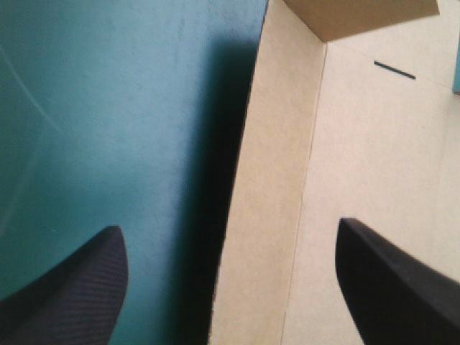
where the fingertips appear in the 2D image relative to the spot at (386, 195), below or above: Below
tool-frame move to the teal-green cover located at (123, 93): Left: 7 cm, up: 2 cm, forward: 14 cm
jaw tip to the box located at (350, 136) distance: 24 cm
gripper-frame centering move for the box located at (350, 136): Right: 11 cm, down: 3 cm
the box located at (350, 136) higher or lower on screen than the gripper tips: Higher
